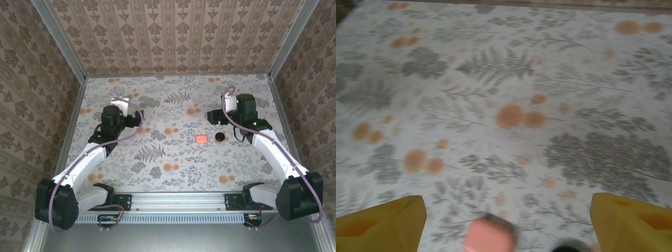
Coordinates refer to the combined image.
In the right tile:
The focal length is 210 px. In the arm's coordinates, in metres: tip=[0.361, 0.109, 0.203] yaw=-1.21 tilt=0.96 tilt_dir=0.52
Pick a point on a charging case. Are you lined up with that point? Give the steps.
Charging case: at (488, 235)
Where the gripper would land if it went straight down: (540, 224)
Offset right in the image ≈ -0.061 m
Offset up in the image ≈ -0.011 m
Image right, in the arm's axes = (cos(yaw), sin(yaw)) = (cos(-1.21), sin(-1.21)) = (0.353, -0.936)
Image up, in the arm's axes = (-sin(yaw), cos(yaw)) = (0.936, 0.353)
Move = offset right × image right + offset up × image up = -0.061 × (0.353, -0.936) + (-0.011) × (0.936, 0.353) = (-0.032, 0.053) m
Target = tip + move = (0.361, 0.109) + (-0.032, 0.053) = (0.329, 0.162) m
Distance to move = √((-0.032)² + 0.053²) = 0.062 m
Lined up (within 0.02 m)? 0.062 ≥ 0.02, so no
